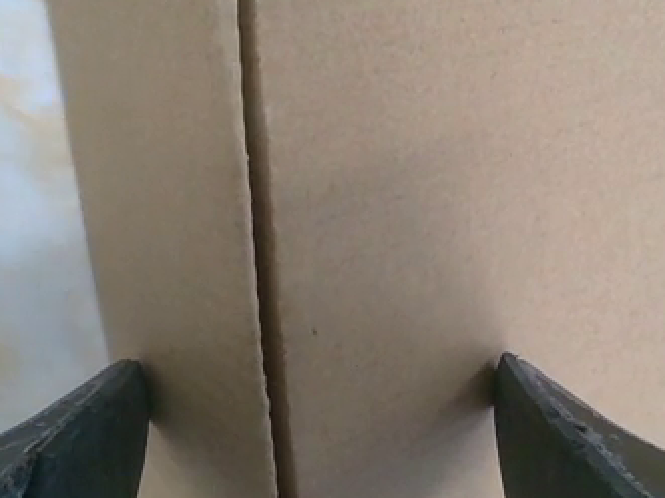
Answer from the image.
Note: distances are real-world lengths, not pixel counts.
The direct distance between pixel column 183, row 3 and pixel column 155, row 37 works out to 0.010 meters.
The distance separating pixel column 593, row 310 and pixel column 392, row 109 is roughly 0.072 meters.
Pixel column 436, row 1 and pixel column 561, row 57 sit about 0.031 meters from each other.
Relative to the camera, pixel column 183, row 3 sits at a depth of 0.101 meters.
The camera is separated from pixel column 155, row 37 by 0.110 meters.
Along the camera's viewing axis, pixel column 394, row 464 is 0.132 meters out.
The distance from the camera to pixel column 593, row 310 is 0.160 meters.
